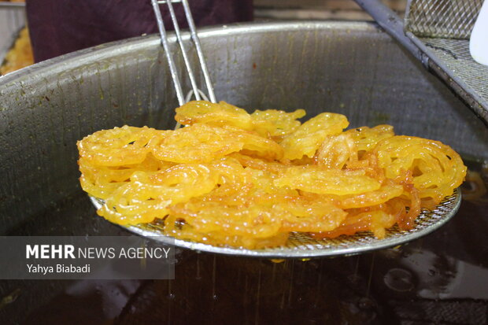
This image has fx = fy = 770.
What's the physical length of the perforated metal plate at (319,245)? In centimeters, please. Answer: About 29.0 centimetres.
